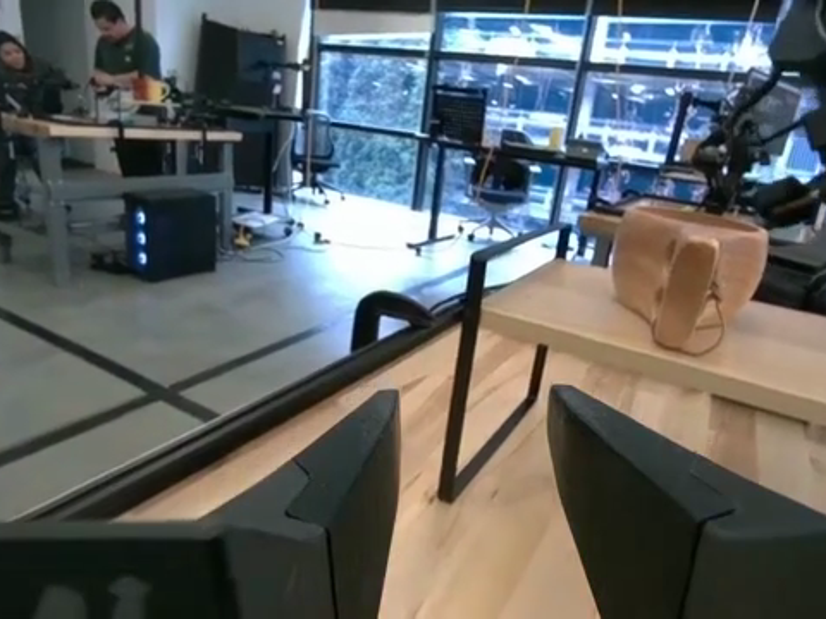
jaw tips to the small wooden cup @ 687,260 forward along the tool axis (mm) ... 189
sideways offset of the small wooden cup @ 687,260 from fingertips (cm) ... 13 to the right
